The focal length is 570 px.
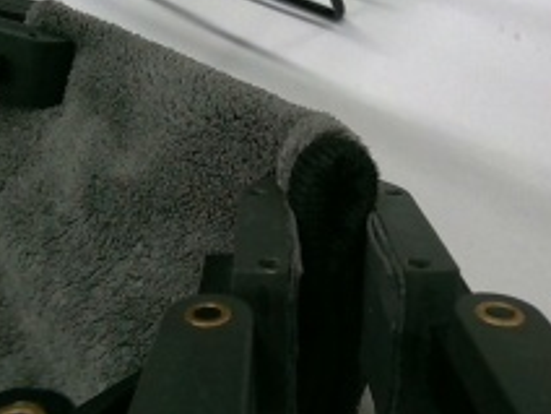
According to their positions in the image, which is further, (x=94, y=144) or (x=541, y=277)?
(x=94, y=144)

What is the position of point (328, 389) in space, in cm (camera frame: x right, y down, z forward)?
(0.9, 3.1, 9.7)

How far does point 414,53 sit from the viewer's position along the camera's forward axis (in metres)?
0.195

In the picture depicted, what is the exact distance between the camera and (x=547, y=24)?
18.3 centimetres

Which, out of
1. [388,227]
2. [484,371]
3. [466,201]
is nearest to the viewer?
[484,371]

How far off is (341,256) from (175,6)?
197 mm

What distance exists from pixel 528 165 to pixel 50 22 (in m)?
0.149

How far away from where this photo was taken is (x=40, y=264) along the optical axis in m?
0.177

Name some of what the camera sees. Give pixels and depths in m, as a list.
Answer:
- towel [100, 199]: 0.167 m

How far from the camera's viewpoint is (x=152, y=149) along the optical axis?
15.4cm

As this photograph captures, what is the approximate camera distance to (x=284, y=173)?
0.098m

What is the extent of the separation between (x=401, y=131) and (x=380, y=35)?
0.148 feet

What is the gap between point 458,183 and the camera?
165 millimetres

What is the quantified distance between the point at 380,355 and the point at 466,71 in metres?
0.130

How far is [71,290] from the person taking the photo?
0.552 ft

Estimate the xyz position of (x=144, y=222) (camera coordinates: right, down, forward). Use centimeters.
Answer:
(-3.6, 0.4, 15.7)

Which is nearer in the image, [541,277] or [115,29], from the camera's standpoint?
[541,277]

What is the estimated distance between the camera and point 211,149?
0.434 feet
